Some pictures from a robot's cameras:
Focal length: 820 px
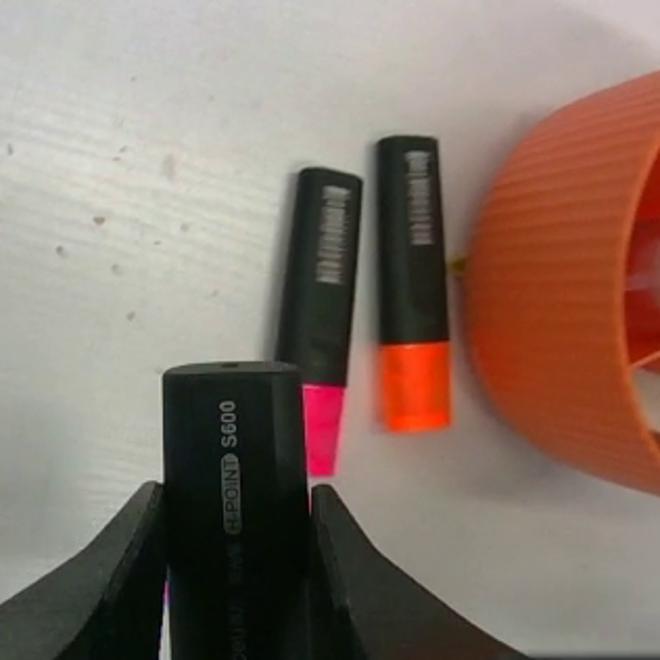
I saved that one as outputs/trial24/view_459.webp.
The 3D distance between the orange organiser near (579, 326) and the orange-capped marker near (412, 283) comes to 7.0 centimetres.
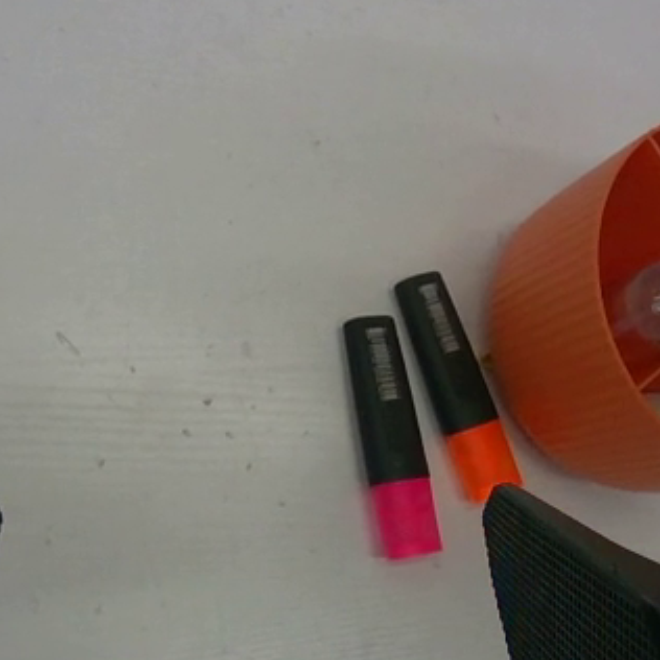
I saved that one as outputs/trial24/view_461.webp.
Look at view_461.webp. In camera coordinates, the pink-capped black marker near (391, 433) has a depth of 34.4 centimetres.
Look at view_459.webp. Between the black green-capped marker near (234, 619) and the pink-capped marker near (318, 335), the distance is 14.9 centimetres.
